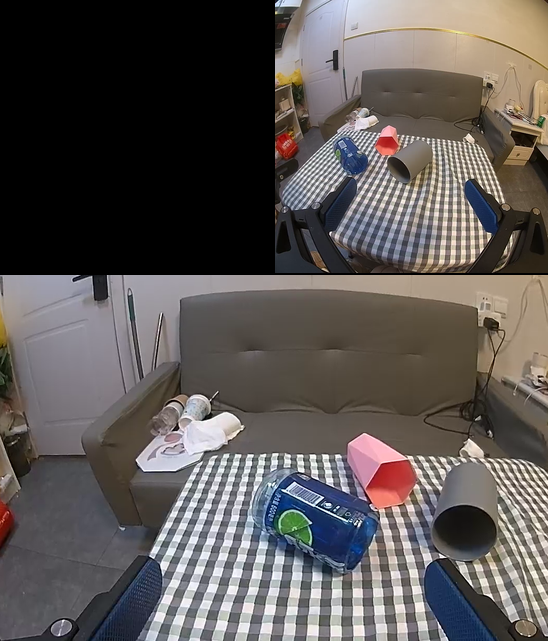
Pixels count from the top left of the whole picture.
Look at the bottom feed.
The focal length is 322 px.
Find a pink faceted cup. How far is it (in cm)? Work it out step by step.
Pixel: (383, 476)
Edge pixels: (358, 483), (402, 455)
Span in pixels = √((402 − 358)² + (483 − 455)²) = 52 px
Physical span ≈ 6.1 cm
Depth = focal length × physical span ÷ span in pixels = 322 × 6.1 ÷ 52 = 37.8 cm
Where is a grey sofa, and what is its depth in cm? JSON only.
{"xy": [325, 362], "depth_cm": 110.7}
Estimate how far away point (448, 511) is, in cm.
33.3
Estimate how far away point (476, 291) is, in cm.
102.8
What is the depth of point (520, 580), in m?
0.25
